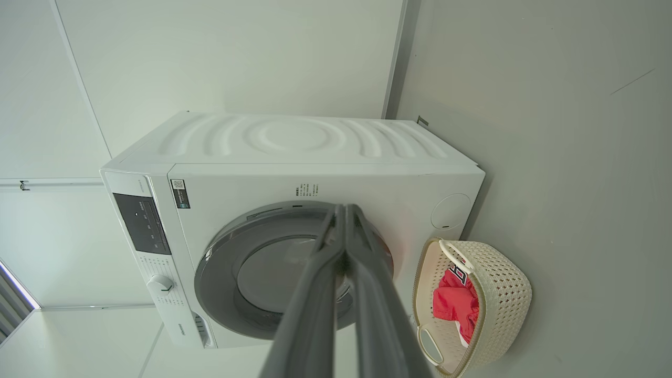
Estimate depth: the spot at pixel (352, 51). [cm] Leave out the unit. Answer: 89.4
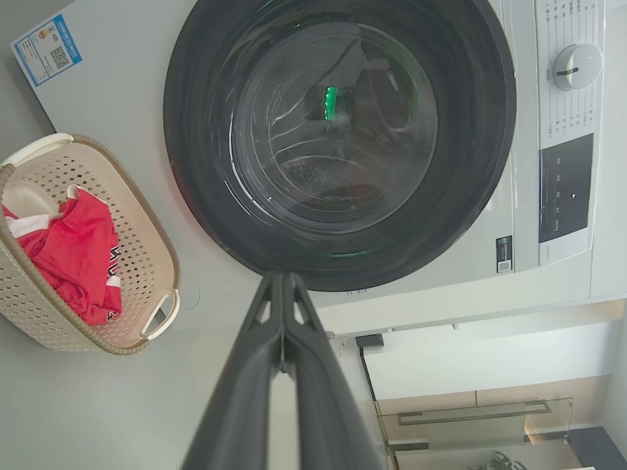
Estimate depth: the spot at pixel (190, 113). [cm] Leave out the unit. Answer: 38.4
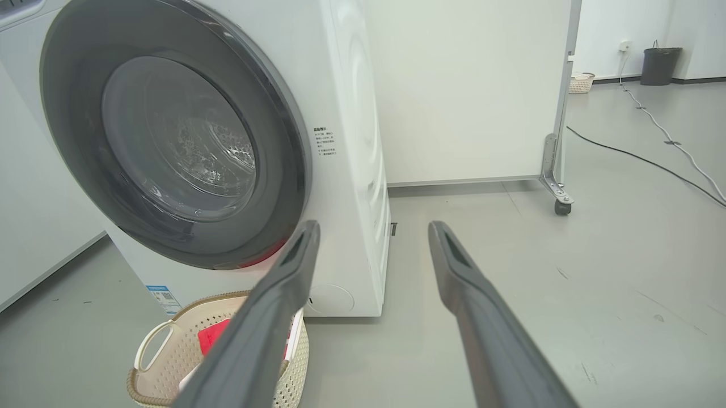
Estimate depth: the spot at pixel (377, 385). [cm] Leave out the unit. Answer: 50.5
